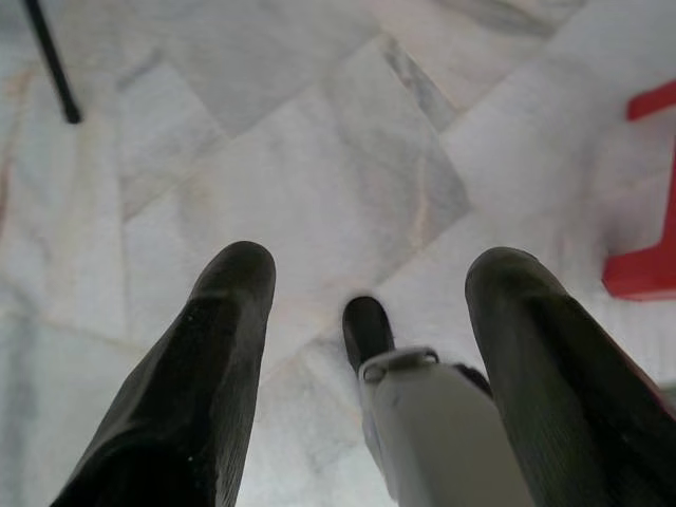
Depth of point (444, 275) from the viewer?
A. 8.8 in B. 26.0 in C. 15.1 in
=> B.
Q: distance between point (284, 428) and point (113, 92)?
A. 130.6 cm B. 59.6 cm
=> B.
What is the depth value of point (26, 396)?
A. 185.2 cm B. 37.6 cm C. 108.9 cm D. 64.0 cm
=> D.
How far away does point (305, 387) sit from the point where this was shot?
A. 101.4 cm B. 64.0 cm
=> B.
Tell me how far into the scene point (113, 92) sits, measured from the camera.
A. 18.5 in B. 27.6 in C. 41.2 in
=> B.
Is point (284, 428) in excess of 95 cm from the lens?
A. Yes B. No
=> B.
